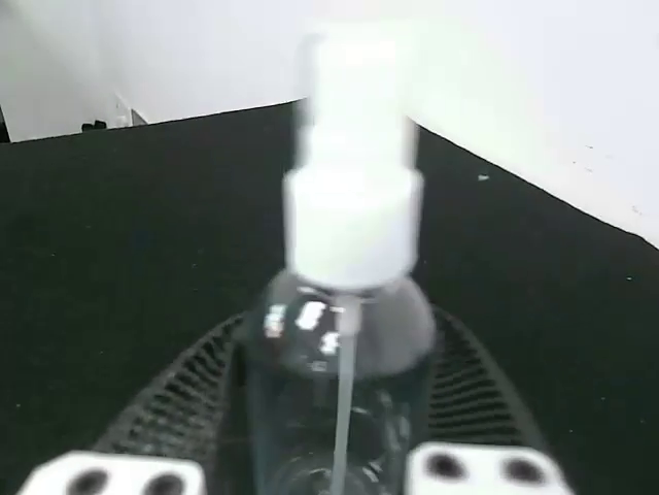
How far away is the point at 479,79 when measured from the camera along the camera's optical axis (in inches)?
14.98

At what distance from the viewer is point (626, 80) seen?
303 mm

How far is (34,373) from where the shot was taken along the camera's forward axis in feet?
0.594

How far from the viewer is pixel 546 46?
1.093 feet

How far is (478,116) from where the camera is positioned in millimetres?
392

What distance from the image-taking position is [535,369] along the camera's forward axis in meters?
0.195

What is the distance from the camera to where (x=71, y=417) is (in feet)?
0.560

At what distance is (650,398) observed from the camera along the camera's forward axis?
0.185m

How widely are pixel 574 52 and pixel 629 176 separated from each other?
0.093 meters

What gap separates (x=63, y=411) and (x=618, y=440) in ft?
0.670

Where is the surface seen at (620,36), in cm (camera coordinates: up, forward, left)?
(13.2, 29.6, -18.9)

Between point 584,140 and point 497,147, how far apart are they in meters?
0.067

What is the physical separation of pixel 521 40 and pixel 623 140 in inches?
4.01

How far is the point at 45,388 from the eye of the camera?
0.582ft

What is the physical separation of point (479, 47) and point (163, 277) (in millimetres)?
302

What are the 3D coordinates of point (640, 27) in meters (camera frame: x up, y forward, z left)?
(0.133, 0.286, -0.196)

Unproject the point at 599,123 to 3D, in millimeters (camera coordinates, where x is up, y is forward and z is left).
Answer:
(84, 325, -192)

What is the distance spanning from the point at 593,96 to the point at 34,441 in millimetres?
369
